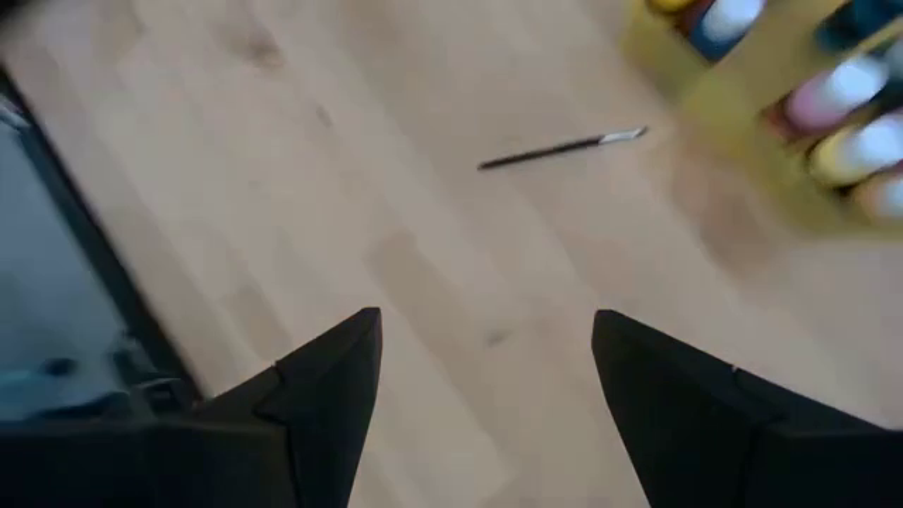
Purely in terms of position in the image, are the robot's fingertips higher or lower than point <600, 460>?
higher
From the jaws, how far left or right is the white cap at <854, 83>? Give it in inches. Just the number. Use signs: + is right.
9.1
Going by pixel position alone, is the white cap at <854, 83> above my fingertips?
yes
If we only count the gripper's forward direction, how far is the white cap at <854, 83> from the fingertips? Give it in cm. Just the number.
19.4
